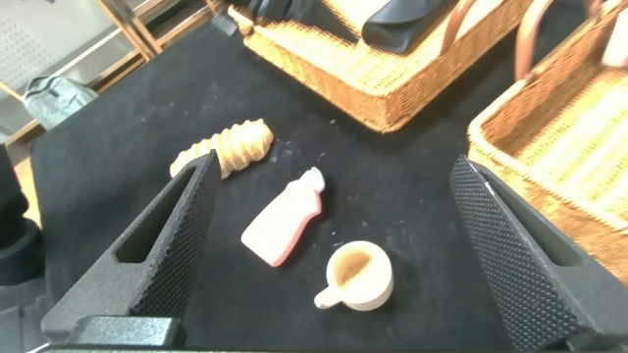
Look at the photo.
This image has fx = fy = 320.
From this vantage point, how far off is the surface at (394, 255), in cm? 32 cm.
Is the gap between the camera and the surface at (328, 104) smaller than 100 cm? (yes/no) Yes.
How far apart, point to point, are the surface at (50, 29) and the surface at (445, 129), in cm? 273 cm.
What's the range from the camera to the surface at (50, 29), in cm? 210 cm.
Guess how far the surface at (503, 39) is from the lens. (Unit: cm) 43 cm.
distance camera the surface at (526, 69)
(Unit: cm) 30 cm.
